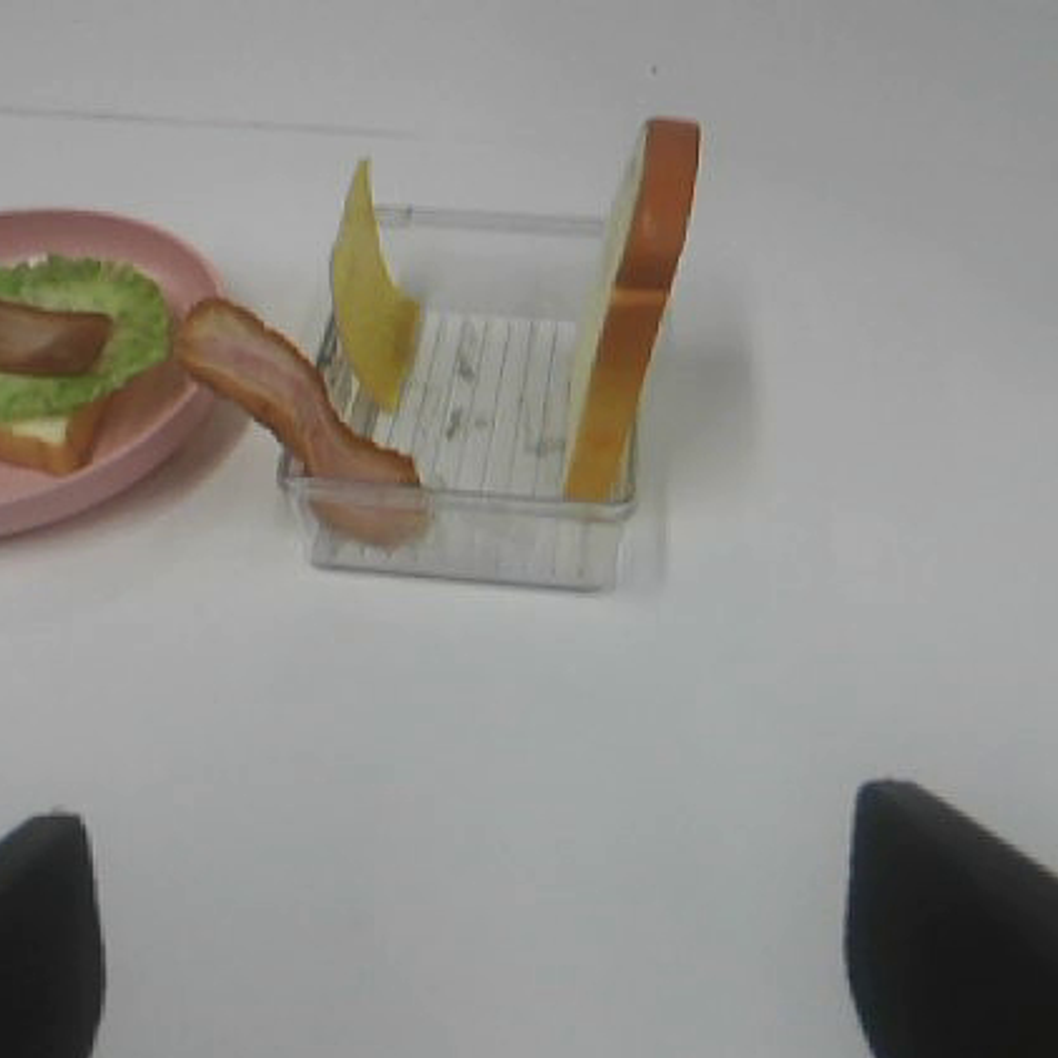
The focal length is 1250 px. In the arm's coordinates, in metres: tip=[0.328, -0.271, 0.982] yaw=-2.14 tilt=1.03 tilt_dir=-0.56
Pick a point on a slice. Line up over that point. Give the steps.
Slice: pixel (647, 224)
Spot straight below the gripper: below the picture
Error right in the picture ≈ 0.070 m
Error up in the picture ≈ 0.312 m
Picture right, in the arm's axes = (cos(yaw), sin(yaw)) = (cos(-2.14), sin(-2.14)) = (-0.539, -0.842)
Picture up, in the arm's axes = (-sin(yaw), cos(yaw)) = (0.842, -0.539)
Move = error right × picture right + error up × picture up = 0.070 × (-0.539, -0.842) + 0.312 × (0.842, -0.539) = (0.225, -0.227) m
Target = tip + move = (0.328, -0.271) + (0.225, -0.227) = (0.553, -0.498) m
Length of the move = √(0.225² + (-0.227)²) = 0.320 m
Lined up already (within 0.02 m)? 0.320 ≥ 0.02, so no
